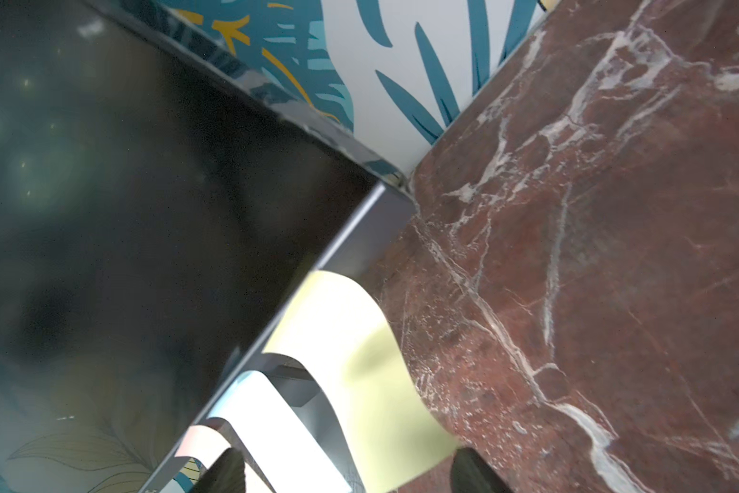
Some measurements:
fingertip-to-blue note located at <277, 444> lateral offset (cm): left by 3.4
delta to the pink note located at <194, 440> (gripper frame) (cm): left by 9.4, down by 8.2, forward by 7.1
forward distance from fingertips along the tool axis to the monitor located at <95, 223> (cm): 2.0
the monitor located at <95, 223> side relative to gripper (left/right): left
